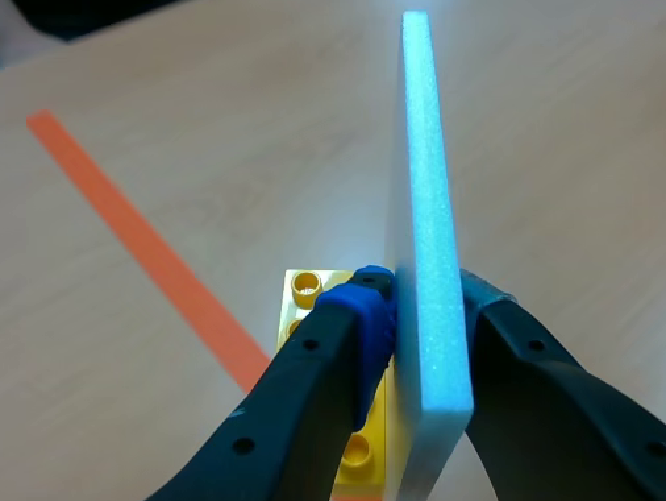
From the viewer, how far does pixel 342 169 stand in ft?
1.072

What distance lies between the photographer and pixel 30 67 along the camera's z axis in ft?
1.414

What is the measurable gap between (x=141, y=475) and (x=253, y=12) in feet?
1.270

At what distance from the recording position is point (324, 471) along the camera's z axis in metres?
0.085

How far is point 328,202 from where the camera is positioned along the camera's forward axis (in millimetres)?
309

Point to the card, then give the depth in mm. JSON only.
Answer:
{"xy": [428, 205], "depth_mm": 88}

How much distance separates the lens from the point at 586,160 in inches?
12.35

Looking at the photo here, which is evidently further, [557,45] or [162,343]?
[557,45]

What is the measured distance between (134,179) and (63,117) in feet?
0.318

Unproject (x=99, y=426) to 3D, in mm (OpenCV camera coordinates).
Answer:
(-104, 79, 235)

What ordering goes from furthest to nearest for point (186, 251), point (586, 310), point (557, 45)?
point (557, 45) > point (186, 251) > point (586, 310)

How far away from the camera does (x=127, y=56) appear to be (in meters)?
0.431

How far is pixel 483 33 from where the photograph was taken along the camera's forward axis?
413 millimetres

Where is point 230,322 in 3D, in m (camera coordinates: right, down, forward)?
(-0.051, 0.036, 0.263)

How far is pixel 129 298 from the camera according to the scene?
27.8cm

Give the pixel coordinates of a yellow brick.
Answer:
(307, 292)

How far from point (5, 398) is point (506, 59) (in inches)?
15.06

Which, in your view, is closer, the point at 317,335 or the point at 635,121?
the point at 317,335

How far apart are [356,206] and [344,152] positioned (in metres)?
0.049
